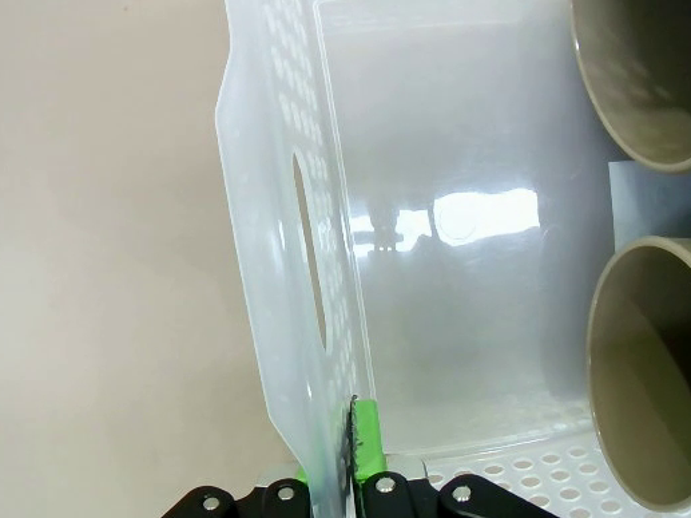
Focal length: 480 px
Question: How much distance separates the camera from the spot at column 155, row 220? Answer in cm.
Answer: 20.5 cm

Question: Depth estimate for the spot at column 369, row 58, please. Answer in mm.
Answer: 174 mm

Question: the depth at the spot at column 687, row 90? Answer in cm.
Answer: 13.0 cm

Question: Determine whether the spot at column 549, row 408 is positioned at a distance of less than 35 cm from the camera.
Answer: Yep

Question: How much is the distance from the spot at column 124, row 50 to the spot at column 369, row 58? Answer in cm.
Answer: 11.5 cm

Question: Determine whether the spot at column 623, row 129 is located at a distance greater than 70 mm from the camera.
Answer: Yep

